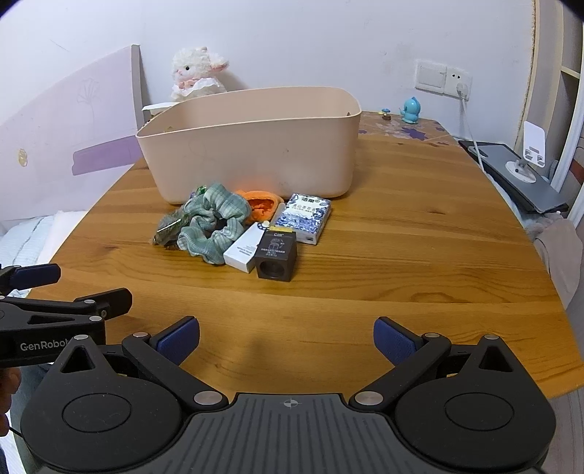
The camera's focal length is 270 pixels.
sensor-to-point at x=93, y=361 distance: 6 cm.
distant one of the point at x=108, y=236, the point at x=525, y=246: The point at x=108, y=236.
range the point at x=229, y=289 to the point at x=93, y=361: 21 cm.
